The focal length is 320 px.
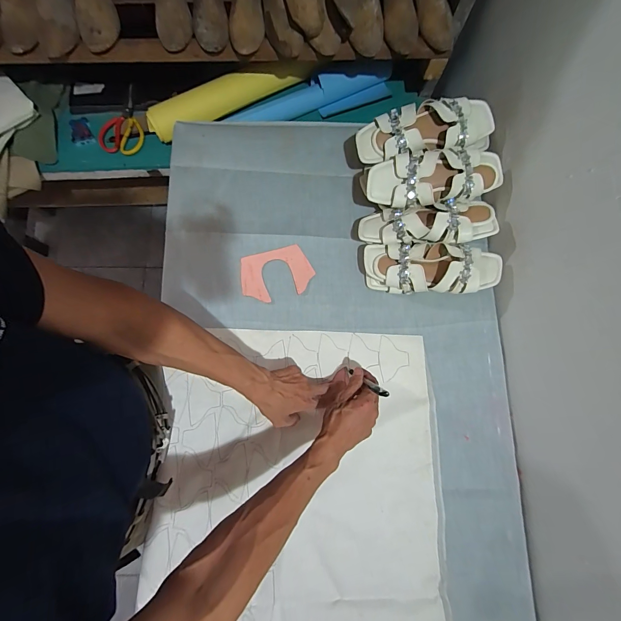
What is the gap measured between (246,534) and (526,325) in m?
0.62

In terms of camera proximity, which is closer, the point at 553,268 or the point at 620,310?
the point at 620,310

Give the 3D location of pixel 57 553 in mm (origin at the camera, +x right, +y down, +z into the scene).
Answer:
(-190, 182, 242)

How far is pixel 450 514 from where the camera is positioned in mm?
617

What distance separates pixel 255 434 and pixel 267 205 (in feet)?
1.54

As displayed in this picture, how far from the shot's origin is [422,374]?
0.63 meters

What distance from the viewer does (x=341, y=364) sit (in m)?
0.64

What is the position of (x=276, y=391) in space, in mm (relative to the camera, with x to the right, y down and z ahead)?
(-54, 129, 512)

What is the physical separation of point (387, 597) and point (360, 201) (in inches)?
29.47

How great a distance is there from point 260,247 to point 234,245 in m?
0.05

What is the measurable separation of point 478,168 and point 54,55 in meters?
0.92

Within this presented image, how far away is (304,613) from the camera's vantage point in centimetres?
55.0

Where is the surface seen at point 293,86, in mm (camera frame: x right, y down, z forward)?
(-48, -632, 907)

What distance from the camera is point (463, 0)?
69.8 cm

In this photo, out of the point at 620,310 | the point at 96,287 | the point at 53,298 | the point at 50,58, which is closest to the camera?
the point at 53,298

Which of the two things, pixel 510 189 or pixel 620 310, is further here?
pixel 510 189

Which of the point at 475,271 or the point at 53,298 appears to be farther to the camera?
the point at 475,271

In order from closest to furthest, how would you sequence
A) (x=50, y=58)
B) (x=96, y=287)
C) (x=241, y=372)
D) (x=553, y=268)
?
(x=96, y=287)
(x=241, y=372)
(x=553, y=268)
(x=50, y=58)

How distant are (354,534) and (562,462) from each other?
0.40m

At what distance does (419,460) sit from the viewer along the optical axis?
1.967 feet

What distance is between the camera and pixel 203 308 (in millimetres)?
645

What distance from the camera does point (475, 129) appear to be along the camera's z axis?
61.6 centimetres

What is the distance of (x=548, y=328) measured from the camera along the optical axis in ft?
2.02
